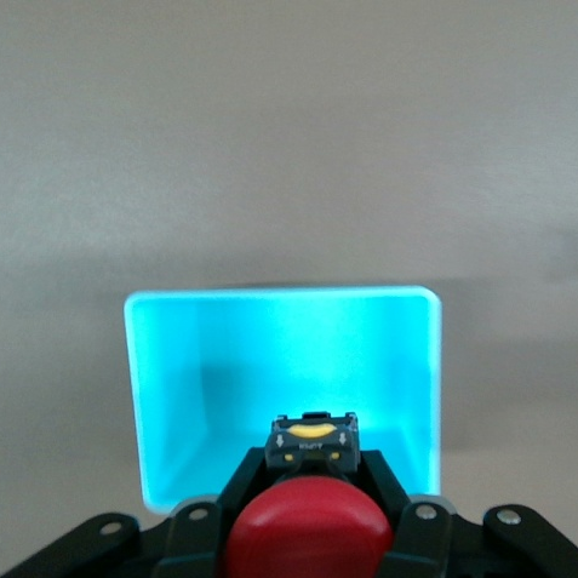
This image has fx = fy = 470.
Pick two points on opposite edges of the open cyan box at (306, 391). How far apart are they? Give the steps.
Actual size ≈ 14.1 cm
Edges: (133, 404), (440, 382)
Apparent size = √((440 − 133)² + (404 − 382)²) = 308 px
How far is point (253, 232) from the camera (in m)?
0.27
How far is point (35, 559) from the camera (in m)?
0.10
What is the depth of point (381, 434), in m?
0.28
